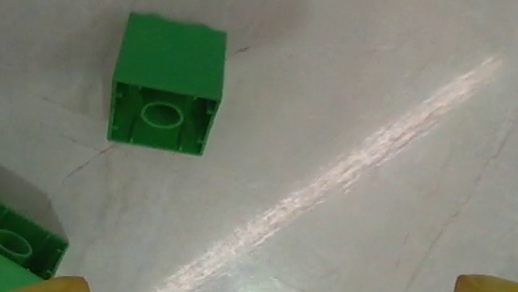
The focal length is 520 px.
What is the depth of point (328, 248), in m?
0.20
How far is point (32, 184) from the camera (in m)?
0.17
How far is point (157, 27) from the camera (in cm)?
16.4
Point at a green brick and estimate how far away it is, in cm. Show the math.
Position in the image: (169, 68)
Edge pixels: (157, 146), (178, 23)
Apparent size = √((178 - 157)² + (146 - 23)²) = 125 px
Real size ≈ 4.0 cm
Distance = focal length × real size / apparent size = 520 × 4.0 / 125 = 16.6 cm
